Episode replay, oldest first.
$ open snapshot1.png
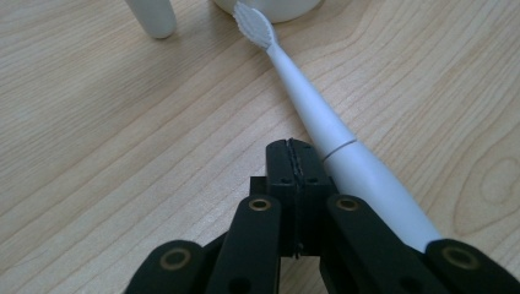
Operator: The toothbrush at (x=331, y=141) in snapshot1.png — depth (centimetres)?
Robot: approx. 10.1 cm
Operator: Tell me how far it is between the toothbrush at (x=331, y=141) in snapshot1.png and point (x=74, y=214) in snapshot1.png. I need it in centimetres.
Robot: approx. 10.8 cm
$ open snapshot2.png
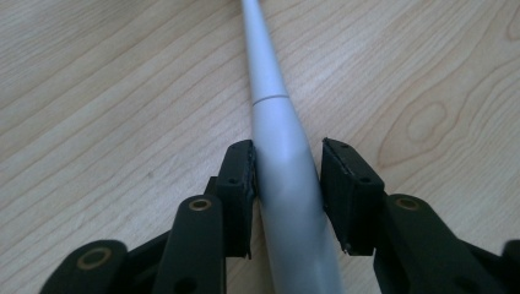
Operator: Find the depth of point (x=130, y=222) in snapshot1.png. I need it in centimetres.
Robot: approx. 10.8 cm
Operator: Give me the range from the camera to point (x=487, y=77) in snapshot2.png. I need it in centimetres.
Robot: approx. 13.0 cm
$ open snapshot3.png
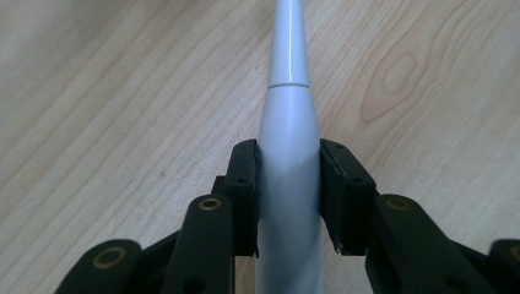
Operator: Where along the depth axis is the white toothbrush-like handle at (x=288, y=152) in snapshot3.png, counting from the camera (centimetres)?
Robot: approx. 9.1 cm
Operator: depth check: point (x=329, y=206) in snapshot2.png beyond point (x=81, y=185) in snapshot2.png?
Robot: no
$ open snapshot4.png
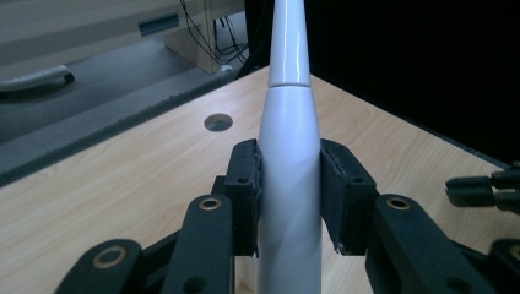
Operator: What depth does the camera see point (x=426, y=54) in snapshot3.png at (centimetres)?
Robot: approx. 13.6 cm
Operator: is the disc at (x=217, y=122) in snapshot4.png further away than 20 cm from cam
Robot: yes
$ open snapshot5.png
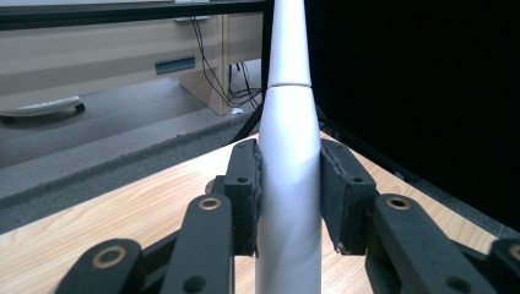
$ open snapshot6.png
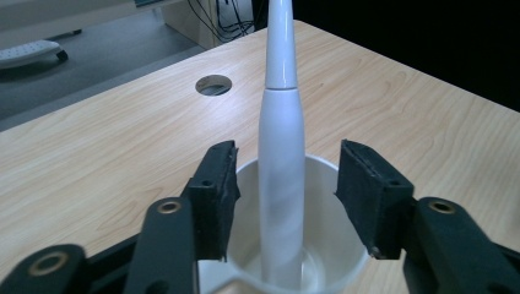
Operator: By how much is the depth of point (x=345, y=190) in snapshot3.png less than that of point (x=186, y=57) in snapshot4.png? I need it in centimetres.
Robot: 183.9 cm
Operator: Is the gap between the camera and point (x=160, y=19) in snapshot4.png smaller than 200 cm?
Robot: yes
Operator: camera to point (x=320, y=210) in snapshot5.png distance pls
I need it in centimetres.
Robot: approx. 9.7 cm
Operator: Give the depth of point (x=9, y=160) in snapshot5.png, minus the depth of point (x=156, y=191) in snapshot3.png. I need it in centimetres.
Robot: 115.9 cm
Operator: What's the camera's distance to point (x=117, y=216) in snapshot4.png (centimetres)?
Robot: approx. 33.1 cm
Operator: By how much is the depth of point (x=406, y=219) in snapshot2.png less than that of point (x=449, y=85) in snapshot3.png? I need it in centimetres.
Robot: 7.1 cm
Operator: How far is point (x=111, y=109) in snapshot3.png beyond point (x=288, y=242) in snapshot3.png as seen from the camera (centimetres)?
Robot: approx. 4.2 cm
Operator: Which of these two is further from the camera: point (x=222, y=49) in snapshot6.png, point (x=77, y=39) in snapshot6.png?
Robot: point (x=77, y=39) in snapshot6.png
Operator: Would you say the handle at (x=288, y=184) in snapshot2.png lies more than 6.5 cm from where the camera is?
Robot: yes
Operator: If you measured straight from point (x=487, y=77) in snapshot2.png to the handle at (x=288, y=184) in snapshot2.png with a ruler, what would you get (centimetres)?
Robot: approx. 12.1 cm
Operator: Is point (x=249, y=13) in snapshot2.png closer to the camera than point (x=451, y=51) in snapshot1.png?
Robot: yes
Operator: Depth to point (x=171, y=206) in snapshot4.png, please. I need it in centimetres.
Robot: approx. 34.3 cm
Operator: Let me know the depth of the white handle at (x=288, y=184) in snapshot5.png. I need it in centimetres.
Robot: approx. 9.2 cm
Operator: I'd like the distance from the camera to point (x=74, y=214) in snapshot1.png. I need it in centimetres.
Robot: approx. 10.9 cm
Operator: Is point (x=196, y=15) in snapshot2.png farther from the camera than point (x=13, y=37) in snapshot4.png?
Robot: no
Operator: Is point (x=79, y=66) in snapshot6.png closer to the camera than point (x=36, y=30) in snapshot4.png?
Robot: no
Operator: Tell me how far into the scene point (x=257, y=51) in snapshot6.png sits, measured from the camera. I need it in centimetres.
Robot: approx. 42.4 cm
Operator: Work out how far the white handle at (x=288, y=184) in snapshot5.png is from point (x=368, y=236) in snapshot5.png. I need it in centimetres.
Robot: approx. 3.0 cm
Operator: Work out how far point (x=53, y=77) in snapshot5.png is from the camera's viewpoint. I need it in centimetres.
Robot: approx. 108.2 cm
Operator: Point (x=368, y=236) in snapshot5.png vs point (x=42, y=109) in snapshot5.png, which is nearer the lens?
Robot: point (x=368, y=236) in snapshot5.png
